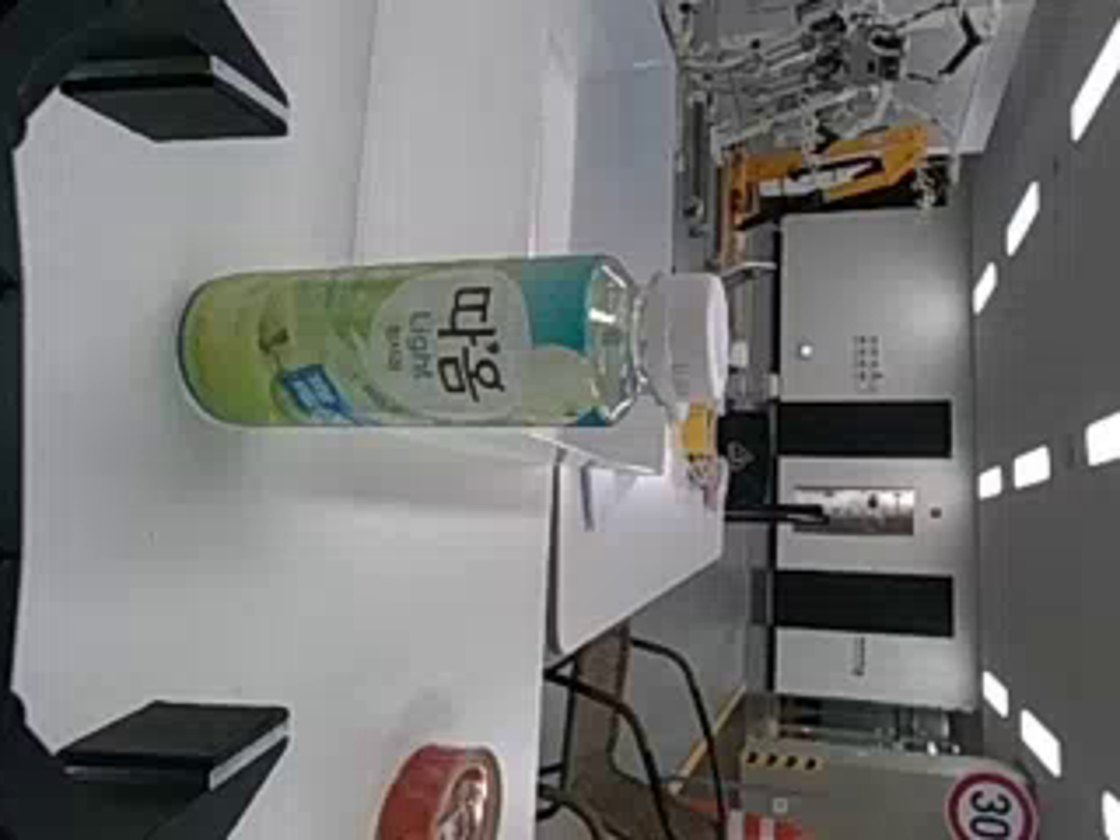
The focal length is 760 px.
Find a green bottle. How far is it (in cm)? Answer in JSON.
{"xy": [484, 341], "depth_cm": 22.3}
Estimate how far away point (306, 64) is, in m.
0.315
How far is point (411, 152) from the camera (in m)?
0.343
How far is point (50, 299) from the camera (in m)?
0.211
